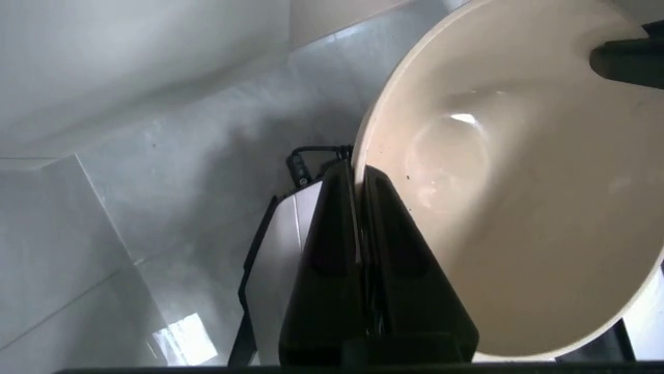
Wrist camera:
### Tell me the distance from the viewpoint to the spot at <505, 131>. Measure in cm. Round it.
The camera is 17cm from the spot at <505, 131>.

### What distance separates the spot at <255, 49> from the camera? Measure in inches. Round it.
Its depth is about 17in.

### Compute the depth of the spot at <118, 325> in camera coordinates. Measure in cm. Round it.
About 59cm.

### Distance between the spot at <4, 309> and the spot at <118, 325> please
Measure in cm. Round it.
23cm

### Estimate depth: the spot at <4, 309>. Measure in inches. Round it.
The spot at <4, 309> sits about 15in away.

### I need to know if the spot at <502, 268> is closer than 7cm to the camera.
no

